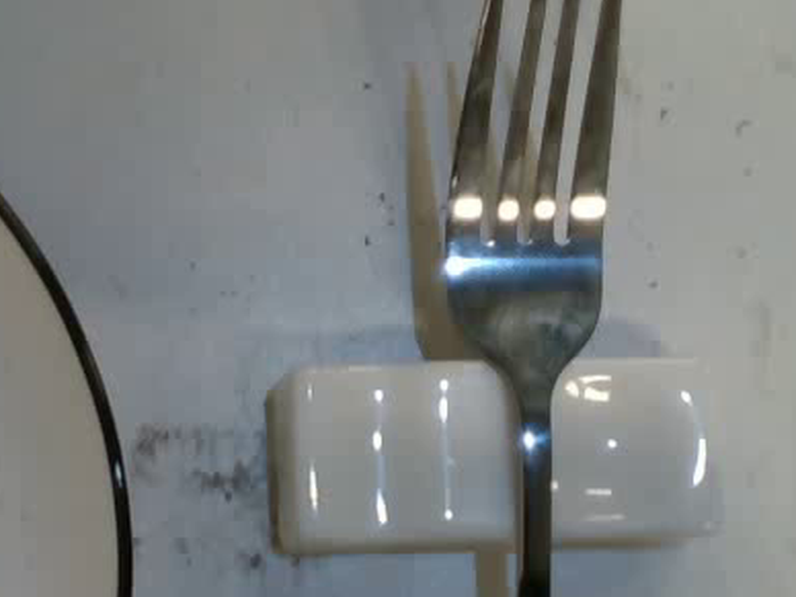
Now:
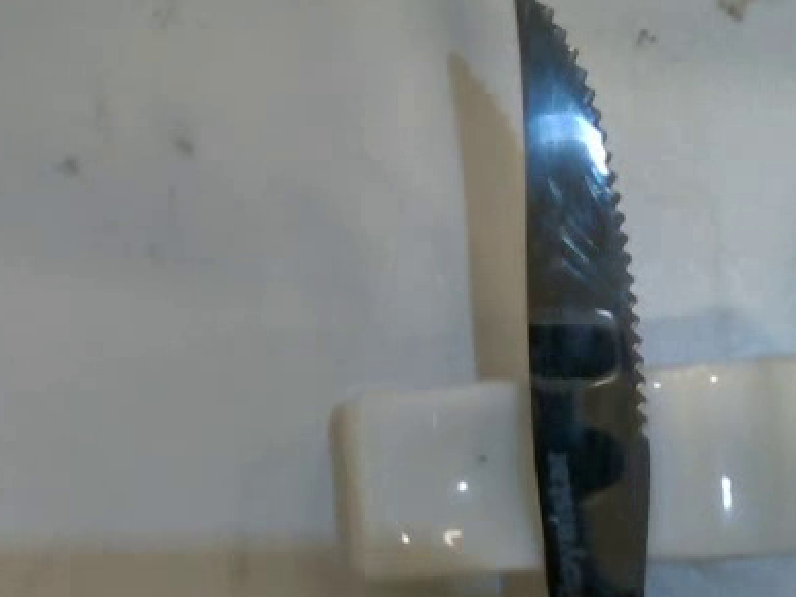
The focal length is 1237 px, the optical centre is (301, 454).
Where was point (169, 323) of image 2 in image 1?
out of view
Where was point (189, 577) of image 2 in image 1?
out of view
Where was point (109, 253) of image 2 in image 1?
out of view
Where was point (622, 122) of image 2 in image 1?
out of view
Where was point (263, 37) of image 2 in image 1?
out of view
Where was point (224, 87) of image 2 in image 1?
out of view
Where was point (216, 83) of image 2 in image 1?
out of view
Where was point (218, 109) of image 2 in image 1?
out of view
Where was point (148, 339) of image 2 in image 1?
out of view
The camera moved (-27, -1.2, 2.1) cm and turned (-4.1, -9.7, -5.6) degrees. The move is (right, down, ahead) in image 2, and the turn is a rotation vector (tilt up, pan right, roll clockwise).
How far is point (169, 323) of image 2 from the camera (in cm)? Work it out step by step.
Match in image 1: out of view, so can't triangulate
Estimated depth ≈ 22.2 cm
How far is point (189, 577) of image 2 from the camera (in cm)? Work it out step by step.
Match in image 1: out of view, so can't triangulate
Estimated depth ≈ 22.0 cm
